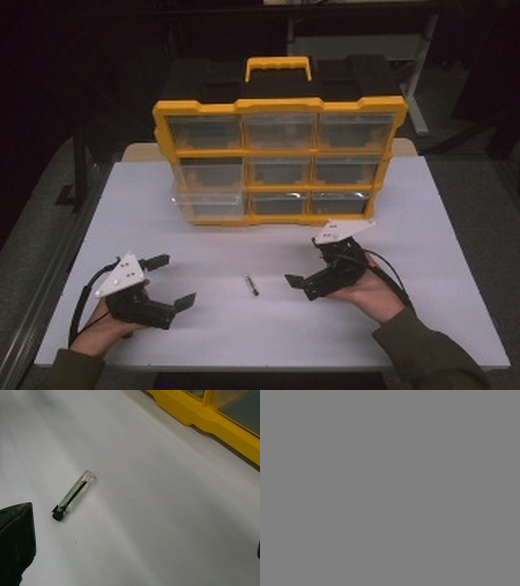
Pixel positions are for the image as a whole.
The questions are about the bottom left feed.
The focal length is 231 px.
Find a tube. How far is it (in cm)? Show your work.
Location: (74, 495)
Opposite edges: (54, 519), (92, 473)
Size in the image = sqrt((92 - 54)**2 + (519 - 473)**2) = 60 px
Actual size ~ 5.4 cm
Depth = focal length * actual size / size in the image = 231 * 5.4 / 60 = 20.8 cm
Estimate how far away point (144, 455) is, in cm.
22.8
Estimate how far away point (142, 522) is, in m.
0.185
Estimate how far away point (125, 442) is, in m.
0.242
